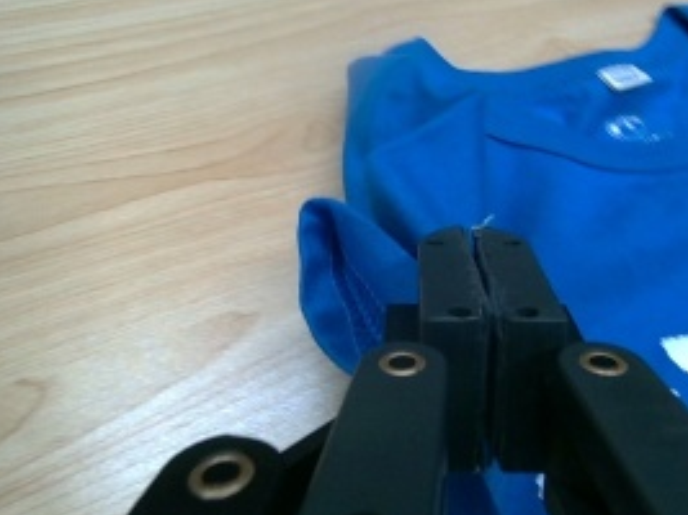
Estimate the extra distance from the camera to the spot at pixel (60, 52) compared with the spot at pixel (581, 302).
0.073 m.
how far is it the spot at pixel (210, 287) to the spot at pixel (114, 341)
0.026 m.
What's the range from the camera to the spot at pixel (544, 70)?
0.199 m.
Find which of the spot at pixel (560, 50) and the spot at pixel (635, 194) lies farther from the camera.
The spot at pixel (560, 50).
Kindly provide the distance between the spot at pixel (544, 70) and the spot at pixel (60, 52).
0.179 m.
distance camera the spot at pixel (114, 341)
0.150 m.
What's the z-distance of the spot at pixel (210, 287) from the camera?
0.158 m.
